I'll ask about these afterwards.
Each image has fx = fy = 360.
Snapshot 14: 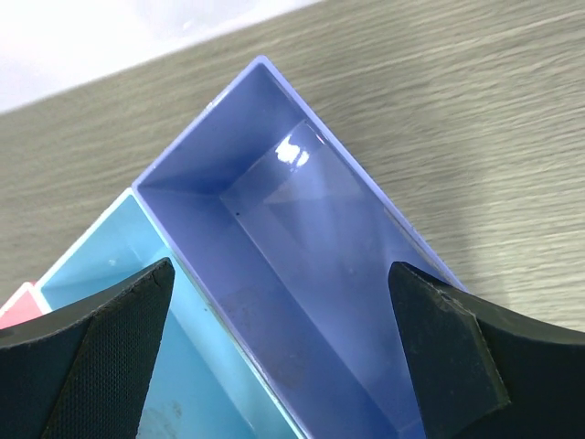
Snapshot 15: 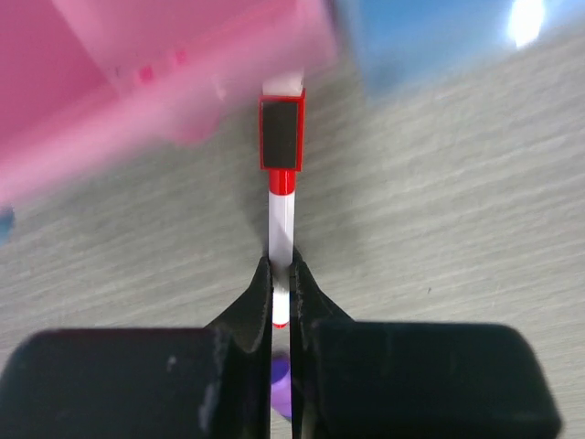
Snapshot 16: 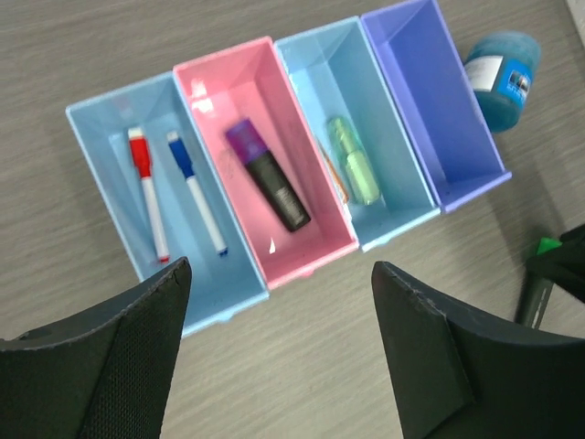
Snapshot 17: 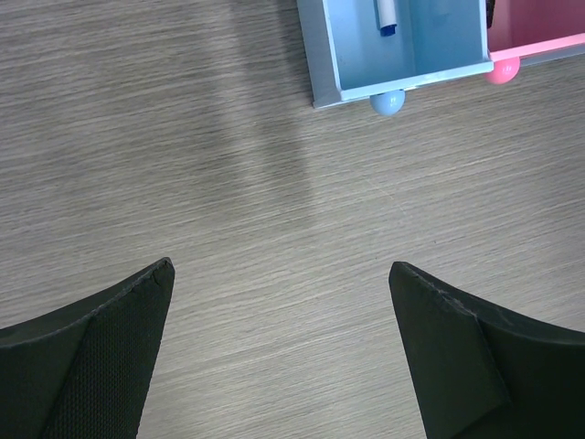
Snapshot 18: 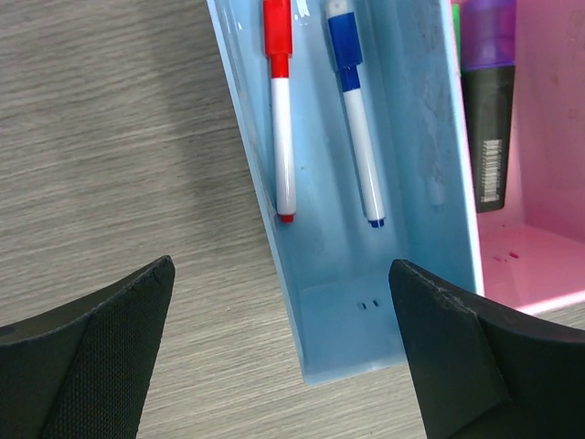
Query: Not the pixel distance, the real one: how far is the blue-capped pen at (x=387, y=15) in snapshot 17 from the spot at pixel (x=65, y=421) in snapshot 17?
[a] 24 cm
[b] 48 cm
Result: [a]
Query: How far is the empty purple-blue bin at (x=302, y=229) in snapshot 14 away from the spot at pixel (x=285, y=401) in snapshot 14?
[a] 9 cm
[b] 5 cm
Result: [a]
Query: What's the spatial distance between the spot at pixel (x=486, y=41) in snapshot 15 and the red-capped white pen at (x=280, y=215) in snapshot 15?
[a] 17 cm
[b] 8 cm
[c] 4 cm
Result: [b]
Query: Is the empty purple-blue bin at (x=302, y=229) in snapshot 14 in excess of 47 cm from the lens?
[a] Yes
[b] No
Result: [b]
